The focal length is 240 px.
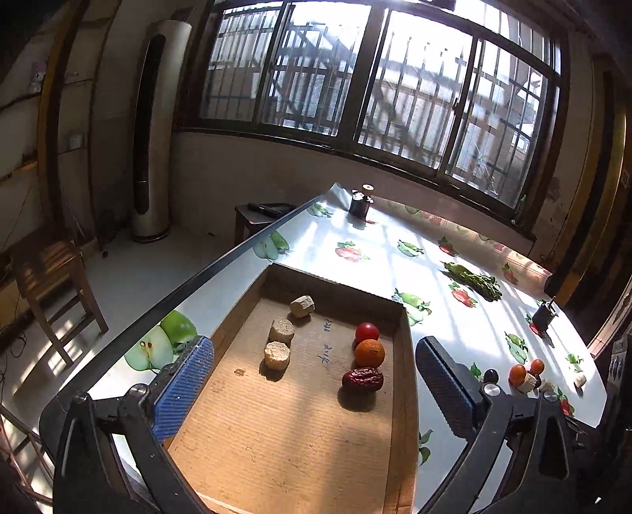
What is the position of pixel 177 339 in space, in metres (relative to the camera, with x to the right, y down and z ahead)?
(-0.150, 0.080, 0.226)

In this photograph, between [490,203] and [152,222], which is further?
[152,222]

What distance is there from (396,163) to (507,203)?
2.696 feet

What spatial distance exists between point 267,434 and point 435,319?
0.322 meters

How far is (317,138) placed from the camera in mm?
1390

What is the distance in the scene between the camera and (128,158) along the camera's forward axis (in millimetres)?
1264

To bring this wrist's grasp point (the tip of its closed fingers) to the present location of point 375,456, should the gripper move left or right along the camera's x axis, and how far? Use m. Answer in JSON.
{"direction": "right", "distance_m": 0.057}

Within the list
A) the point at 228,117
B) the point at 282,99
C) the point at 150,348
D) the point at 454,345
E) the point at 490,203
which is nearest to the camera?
the point at 150,348

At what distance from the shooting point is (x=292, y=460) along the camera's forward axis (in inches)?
6.26

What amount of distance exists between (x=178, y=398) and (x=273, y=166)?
1536 mm

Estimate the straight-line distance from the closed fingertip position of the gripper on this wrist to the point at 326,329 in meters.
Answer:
0.180

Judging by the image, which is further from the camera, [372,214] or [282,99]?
[282,99]

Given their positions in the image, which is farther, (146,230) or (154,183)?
(146,230)

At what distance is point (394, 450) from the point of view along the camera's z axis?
17.5 cm

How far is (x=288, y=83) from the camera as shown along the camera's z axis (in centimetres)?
127.6

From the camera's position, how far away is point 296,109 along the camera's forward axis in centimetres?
136.0

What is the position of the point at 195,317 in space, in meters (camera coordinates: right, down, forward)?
(-0.140, 0.060, 0.256)

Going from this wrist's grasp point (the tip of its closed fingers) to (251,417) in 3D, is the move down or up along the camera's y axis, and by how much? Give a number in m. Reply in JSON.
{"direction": "down", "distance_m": 0.104}

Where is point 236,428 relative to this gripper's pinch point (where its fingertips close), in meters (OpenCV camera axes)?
(-0.070, 0.110, 0.043)

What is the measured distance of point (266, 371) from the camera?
0.234m

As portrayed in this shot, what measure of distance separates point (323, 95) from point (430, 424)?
164.7 cm

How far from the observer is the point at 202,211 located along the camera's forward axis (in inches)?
69.28

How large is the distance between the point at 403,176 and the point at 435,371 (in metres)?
1.347

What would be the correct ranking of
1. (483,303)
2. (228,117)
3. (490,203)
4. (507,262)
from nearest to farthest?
(483,303)
(507,262)
(490,203)
(228,117)

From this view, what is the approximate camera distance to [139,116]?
1074 millimetres

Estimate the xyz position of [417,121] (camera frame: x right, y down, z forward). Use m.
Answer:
(0.618, -0.870, 1.179)

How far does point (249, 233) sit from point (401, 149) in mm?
1029
